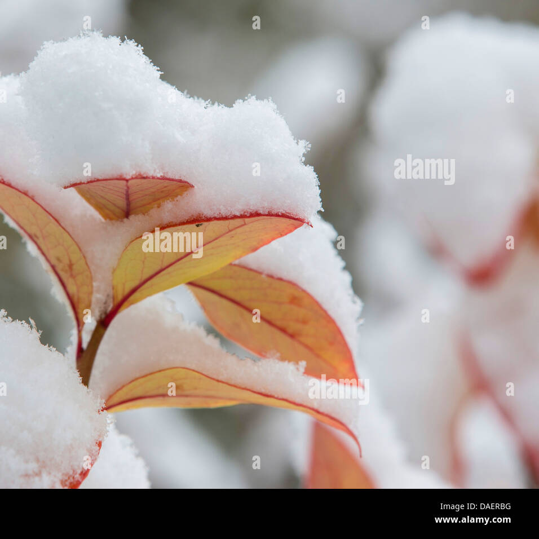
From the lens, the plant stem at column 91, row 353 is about 17.3 centimetres away.
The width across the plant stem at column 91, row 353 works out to 0.2 centimetres.
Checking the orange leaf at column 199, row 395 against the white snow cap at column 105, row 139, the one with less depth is the white snow cap.
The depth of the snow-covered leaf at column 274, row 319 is 19.1 centimetres.
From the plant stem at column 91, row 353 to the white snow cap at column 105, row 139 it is 4.2 centimetres.
